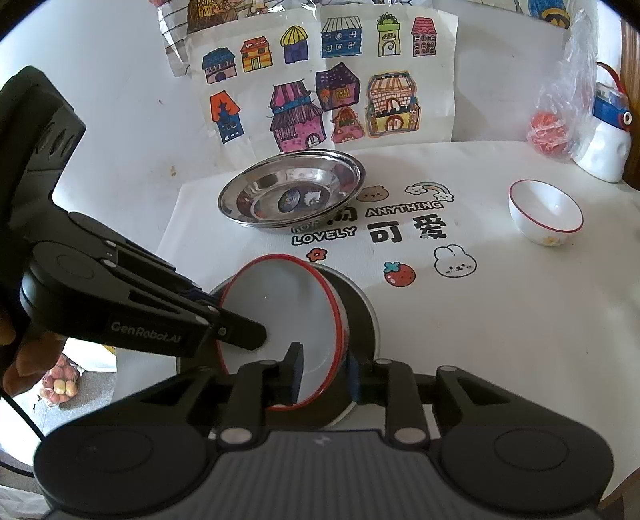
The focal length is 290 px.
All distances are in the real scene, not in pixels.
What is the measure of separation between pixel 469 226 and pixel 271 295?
0.224m

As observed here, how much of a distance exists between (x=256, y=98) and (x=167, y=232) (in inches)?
9.07

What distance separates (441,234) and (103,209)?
0.600 meters

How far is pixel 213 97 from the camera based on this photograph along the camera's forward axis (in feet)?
1.165

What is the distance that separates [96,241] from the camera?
131mm

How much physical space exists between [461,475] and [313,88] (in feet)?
1.450

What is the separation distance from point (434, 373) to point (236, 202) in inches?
11.00

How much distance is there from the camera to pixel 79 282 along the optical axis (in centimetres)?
7.9

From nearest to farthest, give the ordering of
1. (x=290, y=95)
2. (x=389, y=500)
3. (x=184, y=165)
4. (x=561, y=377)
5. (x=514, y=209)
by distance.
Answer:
1. (x=389, y=500)
2. (x=561, y=377)
3. (x=514, y=209)
4. (x=290, y=95)
5. (x=184, y=165)

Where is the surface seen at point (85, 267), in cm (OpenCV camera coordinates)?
(-9.8, -0.4, 9.3)

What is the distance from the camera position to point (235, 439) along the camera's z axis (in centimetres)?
5.4

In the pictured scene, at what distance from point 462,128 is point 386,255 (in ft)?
1.030

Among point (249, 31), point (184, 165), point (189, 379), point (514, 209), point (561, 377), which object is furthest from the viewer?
point (184, 165)

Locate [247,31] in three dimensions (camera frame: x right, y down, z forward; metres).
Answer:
(-0.102, -0.332, 0.287)

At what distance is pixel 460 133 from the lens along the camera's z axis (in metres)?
0.416

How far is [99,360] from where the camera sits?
941 mm

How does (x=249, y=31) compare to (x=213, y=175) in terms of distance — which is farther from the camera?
(x=213, y=175)

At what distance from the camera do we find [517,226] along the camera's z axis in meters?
0.274

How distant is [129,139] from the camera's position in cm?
37.7

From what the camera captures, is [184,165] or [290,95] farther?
[184,165]

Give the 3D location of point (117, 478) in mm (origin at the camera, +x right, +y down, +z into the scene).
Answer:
(-37, 36, 34)

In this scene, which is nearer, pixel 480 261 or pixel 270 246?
pixel 480 261

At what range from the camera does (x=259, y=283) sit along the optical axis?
182 millimetres
